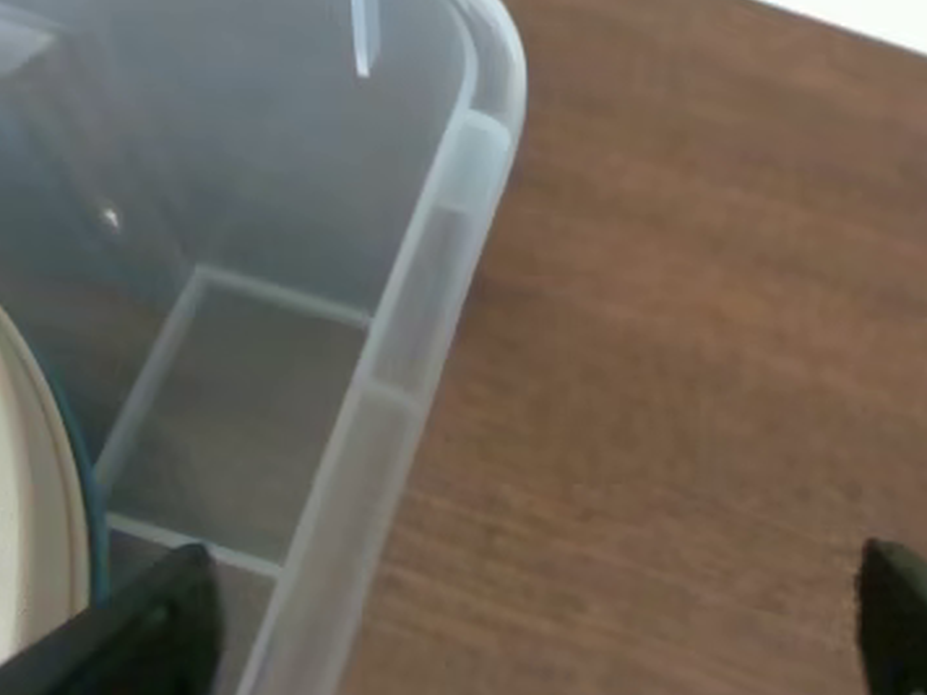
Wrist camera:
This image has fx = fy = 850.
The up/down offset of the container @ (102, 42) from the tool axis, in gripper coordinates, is 4.5 centimeters up.
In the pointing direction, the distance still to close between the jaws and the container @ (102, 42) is 10.3 centimeters.
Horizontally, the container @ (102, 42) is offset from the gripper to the left.
